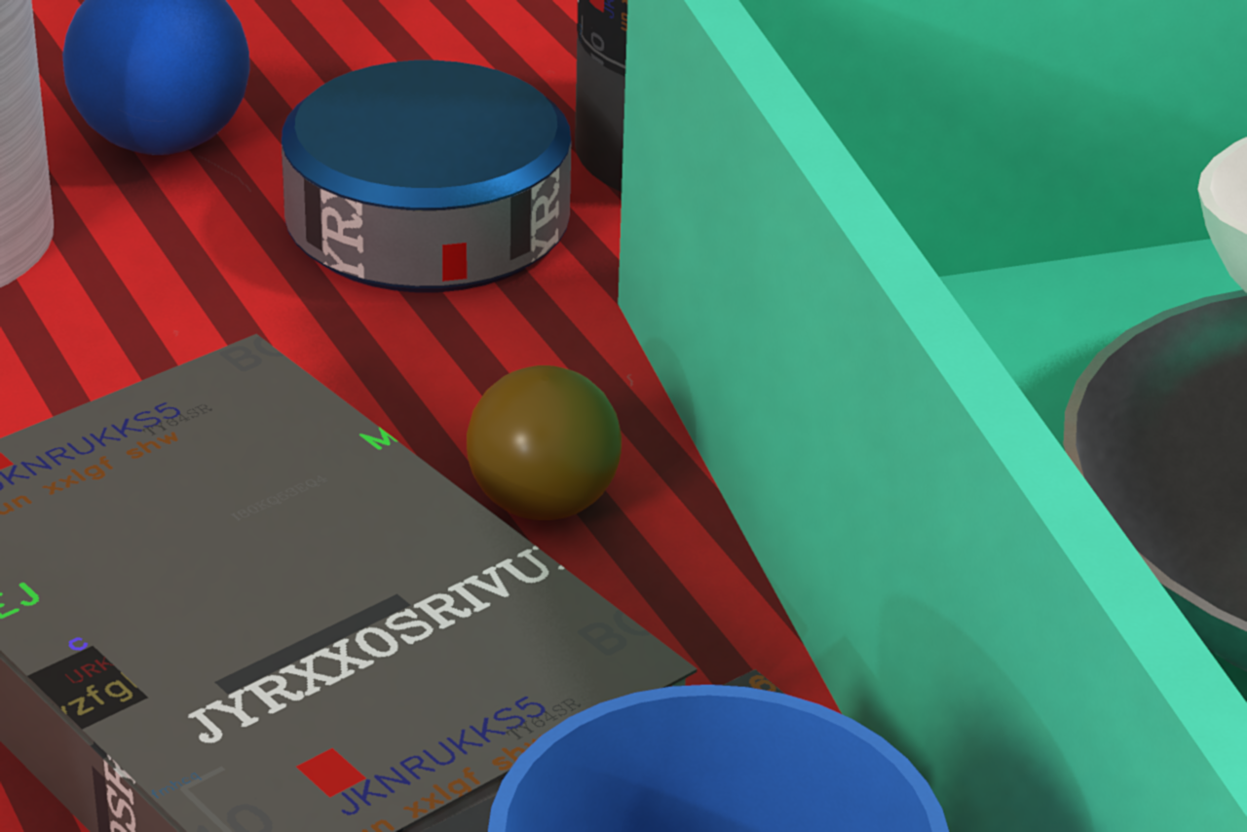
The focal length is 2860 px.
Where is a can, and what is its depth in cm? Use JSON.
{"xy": [426, 175], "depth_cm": 81.3}
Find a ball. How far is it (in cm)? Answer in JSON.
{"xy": [544, 442], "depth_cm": 71.4}
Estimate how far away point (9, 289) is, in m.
0.823
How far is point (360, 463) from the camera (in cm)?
70.8
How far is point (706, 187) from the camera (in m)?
0.725
